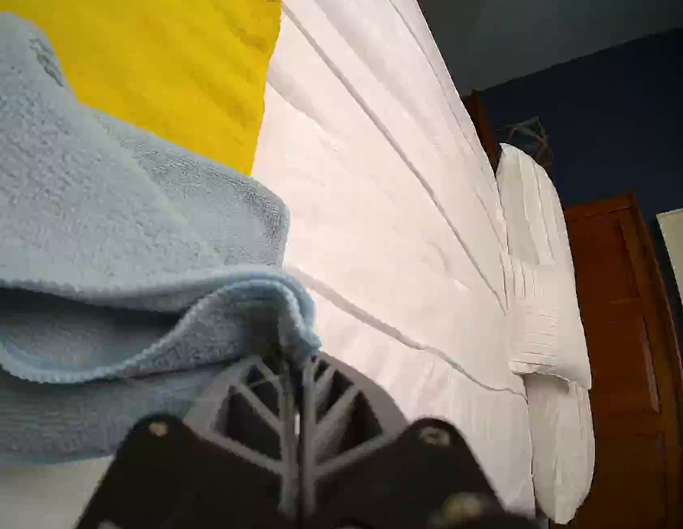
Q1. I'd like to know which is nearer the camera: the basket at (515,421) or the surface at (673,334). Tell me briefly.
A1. This photo doesn't show any basket.

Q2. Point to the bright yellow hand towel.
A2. (72,18)

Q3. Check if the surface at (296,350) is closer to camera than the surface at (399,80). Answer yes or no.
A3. Yes

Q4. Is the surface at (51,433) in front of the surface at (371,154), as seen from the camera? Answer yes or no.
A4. Yes

